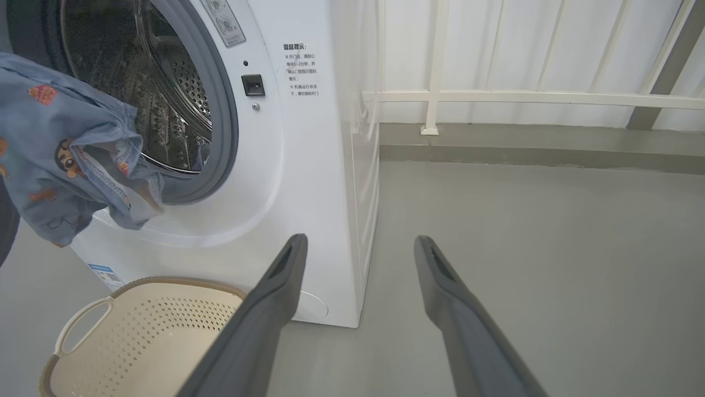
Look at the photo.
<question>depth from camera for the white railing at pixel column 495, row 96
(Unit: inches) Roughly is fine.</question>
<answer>Approximately 40 inches.</answer>
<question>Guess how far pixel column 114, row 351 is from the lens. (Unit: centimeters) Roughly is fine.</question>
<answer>Approximately 46 centimeters.</answer>
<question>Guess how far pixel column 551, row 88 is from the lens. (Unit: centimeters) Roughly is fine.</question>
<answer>Approximately 99 centimeters.</answer>
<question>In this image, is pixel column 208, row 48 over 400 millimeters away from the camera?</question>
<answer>No.</answer>
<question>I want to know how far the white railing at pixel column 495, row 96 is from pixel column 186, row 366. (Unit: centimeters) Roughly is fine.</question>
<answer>Approximately 122 centimeters.</answer>
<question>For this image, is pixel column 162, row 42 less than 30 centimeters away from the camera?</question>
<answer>No.</answer>
